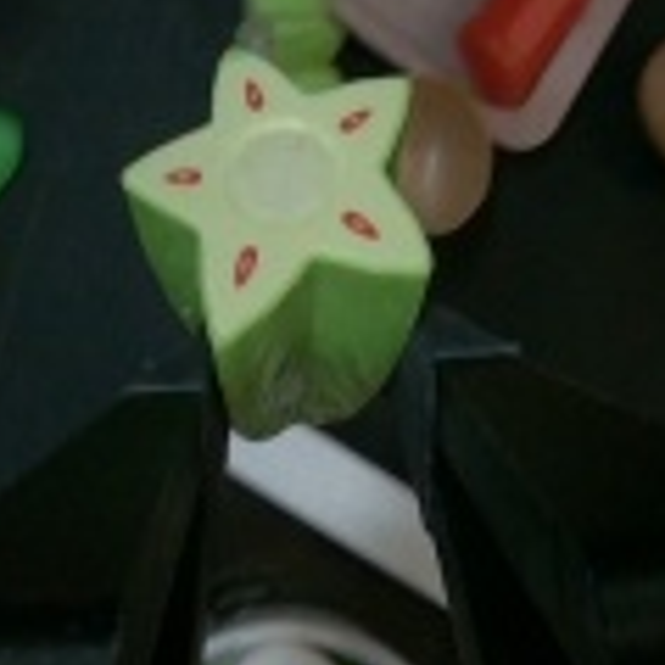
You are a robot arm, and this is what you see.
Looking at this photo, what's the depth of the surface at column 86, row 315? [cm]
33.5 centimetres
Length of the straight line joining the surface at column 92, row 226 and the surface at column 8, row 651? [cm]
27.6 centimetres
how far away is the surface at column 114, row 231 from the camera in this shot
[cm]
33.5 centimetres
